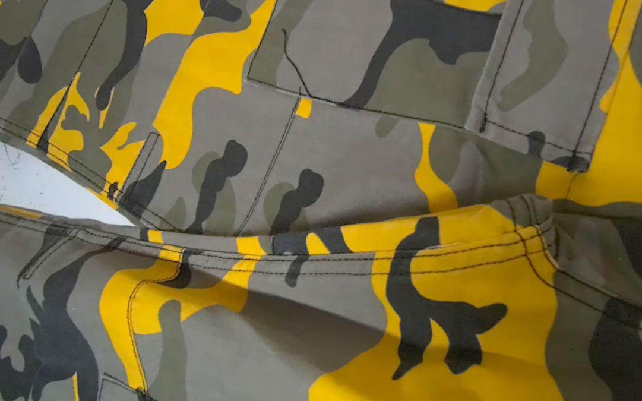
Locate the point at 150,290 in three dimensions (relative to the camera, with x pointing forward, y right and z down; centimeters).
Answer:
(23.4, -9.2, 4.7)

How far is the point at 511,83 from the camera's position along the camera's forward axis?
20.1cm

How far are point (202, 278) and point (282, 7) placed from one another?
170 millimetres

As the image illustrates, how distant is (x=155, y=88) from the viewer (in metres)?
0.298

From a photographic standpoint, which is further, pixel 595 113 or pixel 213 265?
pixel 213 265

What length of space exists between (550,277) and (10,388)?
33.9 centimetres

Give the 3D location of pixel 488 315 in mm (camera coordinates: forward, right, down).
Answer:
(170, 76, 48)

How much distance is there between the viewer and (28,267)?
296 millimetres

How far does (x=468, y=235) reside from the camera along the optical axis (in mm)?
170

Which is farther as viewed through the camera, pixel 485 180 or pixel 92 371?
pixel 92 371

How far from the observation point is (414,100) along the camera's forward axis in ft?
0.723

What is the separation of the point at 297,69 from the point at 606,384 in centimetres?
22.4

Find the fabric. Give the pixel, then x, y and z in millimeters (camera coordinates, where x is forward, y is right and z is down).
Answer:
(345, 117), at (235, 17, -45)

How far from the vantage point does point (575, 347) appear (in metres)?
0.158

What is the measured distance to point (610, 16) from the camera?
18.8cm

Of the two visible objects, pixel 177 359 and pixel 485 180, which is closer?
pixel 485 180

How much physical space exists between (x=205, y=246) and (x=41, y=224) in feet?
0.472

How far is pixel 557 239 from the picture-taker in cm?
16.5
